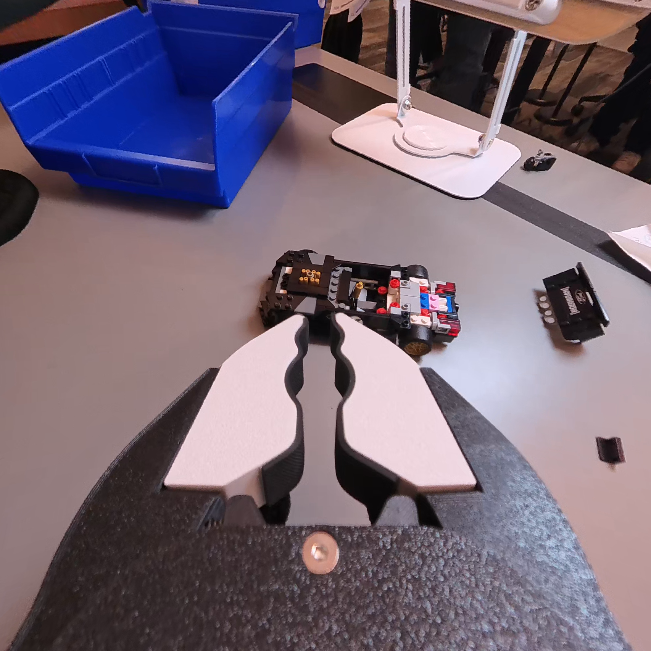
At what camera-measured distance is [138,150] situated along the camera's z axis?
40.1 centimetres

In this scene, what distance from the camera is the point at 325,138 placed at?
0.445 meters

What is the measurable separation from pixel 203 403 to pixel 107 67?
1.646 feet

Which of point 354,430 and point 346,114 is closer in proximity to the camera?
point 354,430

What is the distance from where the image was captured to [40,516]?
6.71 inches

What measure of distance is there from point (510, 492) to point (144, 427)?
217mm

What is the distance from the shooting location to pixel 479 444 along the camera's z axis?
2.81 inches

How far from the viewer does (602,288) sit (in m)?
0.296

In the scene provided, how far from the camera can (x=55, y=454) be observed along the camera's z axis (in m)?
0.190

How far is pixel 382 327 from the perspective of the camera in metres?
0.234

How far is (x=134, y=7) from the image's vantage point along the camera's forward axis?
1.337 ft

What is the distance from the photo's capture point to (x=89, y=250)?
298mm

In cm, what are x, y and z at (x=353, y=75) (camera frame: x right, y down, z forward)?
(5.1, -45.4, 58.1)

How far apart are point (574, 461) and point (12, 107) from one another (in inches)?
21.66

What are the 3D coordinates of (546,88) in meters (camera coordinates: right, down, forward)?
(1.558, -1.669, 2.273)

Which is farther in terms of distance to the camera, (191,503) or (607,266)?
(607,266)

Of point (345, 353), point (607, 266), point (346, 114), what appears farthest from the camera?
point (346, 114)

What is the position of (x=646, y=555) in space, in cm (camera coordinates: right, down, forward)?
(18.3, 13.2, 17.3)

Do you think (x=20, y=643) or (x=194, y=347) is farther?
(x=194, y=347)

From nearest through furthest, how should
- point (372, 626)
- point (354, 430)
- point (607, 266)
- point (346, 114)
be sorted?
point (372, 626), point (354, 430), point (607, 266), point (346, 114)

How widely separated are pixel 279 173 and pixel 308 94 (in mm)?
240

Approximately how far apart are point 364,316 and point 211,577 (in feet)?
0.640

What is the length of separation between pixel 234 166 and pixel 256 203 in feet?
0.134
